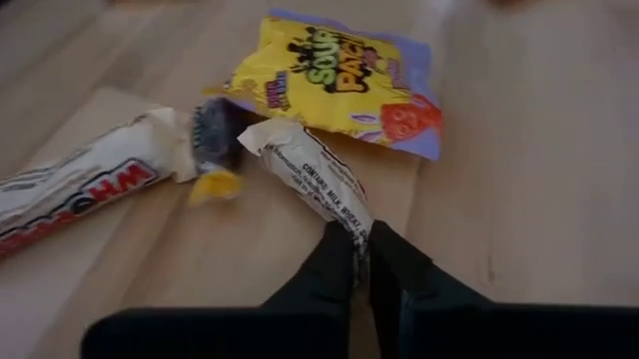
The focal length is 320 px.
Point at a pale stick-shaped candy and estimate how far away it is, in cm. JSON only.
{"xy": [312, 179], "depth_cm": 9.8}
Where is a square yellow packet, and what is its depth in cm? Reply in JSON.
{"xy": [334, 82], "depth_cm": 11.9}
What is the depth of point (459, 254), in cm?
11.0
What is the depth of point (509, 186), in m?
0.12
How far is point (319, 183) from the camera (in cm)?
9.8
